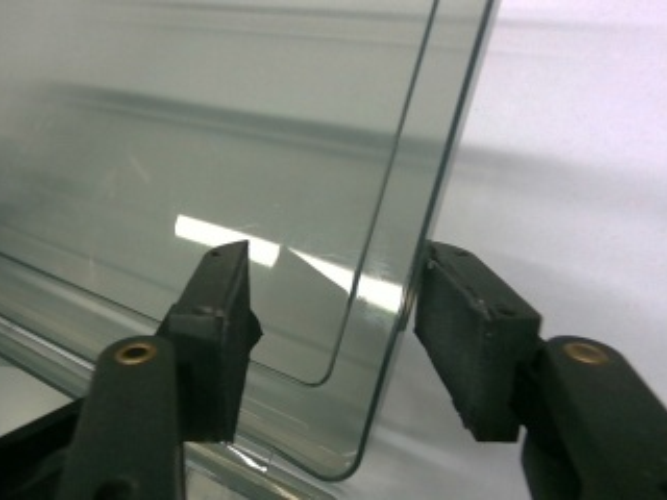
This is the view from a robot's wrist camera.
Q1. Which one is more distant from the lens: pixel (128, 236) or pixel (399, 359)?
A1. Pixel (128, 236)

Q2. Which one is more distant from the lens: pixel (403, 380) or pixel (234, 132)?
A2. Pixel (234, 132)

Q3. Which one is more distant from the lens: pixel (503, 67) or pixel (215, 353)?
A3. Pixel (503, 67)

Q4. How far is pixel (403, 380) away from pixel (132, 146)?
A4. 14 centimeters

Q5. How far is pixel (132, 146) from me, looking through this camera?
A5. 19 centimeters

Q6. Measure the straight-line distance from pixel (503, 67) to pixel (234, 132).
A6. 10 centimeters

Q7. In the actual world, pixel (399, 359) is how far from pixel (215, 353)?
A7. 7 centimeters

